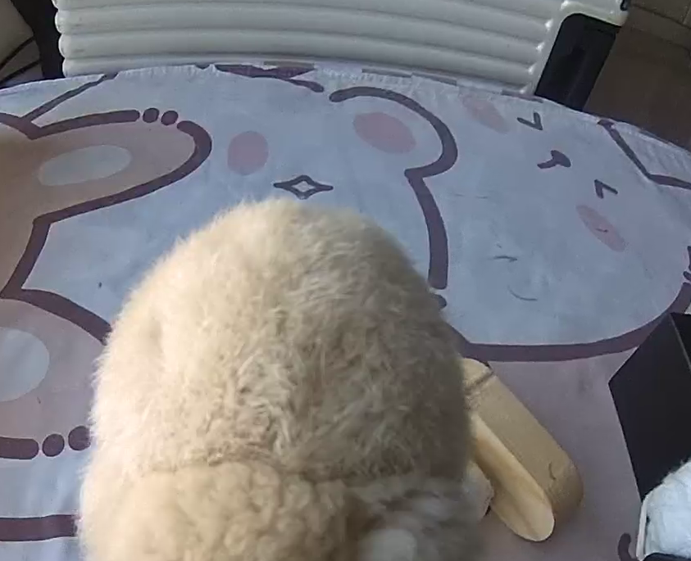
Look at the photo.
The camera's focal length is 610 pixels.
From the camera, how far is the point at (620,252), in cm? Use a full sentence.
The point at (620,252) sits 43.2 cm from the camera.

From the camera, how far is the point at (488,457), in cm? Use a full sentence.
The point at (488,457) sits 26.5 cm from the camera.

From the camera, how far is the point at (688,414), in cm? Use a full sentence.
The point at (688,414) sits 26.8 cm from the camera.

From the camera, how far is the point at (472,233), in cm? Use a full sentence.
The point at (472,233) sits 40.9 cm from the camera.

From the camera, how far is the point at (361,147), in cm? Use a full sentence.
The point at (361,147) sits 45.3 cm from the camera.

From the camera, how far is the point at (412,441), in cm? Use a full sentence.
The point at (412,441) sits 9.8 cm from the camera.

